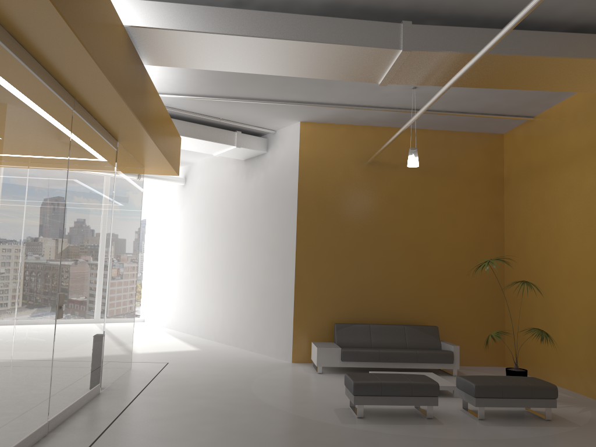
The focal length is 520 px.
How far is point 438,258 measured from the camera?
9816 mm

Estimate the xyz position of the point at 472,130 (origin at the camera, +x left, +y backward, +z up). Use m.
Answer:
(-3.40, -10.04, 1.81)

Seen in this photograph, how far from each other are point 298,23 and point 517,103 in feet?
15.3

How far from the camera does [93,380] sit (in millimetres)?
6345

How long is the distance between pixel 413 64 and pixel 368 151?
404 centimetres

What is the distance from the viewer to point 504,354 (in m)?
9.75

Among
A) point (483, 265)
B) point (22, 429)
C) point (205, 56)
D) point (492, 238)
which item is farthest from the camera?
point (492, 238)

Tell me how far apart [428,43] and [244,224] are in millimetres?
6564

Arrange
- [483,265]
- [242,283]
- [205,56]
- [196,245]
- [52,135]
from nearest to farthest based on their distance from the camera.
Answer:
[52,135]
[205,56]
[483,265]
[242,283]
[196,245]

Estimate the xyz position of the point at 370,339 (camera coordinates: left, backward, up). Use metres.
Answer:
(-1.28, -9.08, -2.04)

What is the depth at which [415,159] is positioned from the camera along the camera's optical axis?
7.72m

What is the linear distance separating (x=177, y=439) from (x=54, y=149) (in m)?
2.94

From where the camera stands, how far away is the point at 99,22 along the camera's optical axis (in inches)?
171

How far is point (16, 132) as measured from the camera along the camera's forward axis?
4.01 m

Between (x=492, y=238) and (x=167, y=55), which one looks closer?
(x=167, y=55)

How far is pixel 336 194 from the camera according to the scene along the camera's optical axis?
976 cm

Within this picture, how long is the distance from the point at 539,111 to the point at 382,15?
4.40m

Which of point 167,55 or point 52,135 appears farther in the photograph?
point 167,55

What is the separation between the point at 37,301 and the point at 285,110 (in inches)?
227

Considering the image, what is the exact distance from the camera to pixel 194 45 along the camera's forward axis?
564cm

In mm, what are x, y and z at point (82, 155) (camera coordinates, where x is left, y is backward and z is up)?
(2326, -5584, 740)

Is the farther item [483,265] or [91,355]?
[483,265]

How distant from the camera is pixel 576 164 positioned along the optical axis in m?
7.83
